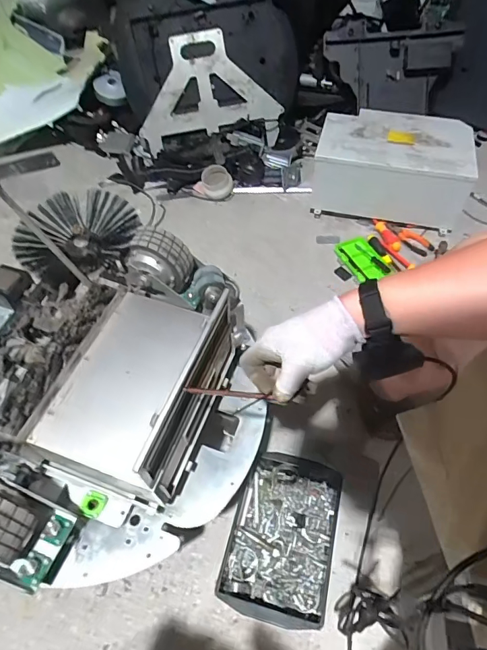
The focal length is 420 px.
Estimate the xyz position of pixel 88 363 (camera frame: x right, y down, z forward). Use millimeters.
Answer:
(-231, 56, 641)

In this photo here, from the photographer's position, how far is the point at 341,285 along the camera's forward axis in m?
1.13

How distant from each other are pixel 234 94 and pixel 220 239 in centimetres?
50.6

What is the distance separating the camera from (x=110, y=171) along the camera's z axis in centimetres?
149.6

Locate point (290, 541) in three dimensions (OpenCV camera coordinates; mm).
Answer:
(82, 372, 743)

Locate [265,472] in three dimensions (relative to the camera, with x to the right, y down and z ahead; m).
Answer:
(0.044, 0.289, 0.846)

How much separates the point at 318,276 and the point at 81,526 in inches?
31.74

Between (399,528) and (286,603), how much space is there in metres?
0.25

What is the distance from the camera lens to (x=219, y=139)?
137.2cm

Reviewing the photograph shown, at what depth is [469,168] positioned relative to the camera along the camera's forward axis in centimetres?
106.6

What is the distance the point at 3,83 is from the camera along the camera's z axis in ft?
5.49

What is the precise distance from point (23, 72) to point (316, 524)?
1.97 meters

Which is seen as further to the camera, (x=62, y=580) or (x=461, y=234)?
(x=461, y=234)

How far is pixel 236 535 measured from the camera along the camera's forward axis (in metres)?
0.76

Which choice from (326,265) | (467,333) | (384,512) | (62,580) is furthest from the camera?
(326,265)

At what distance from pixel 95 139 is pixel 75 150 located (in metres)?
0.09

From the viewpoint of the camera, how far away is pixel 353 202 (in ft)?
4.06

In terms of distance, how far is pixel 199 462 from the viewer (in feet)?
2.21

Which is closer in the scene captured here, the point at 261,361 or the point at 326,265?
the point at 261,361

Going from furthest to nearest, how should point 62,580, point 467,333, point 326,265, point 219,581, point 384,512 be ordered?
point 326,265
point 384,512
point 219,581
point 62,580
point 467,333

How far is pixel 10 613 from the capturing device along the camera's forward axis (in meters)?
0.75

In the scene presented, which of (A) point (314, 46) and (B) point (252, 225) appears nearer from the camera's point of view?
(B) point (252, 225)

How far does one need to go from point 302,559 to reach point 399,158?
39.13 inches
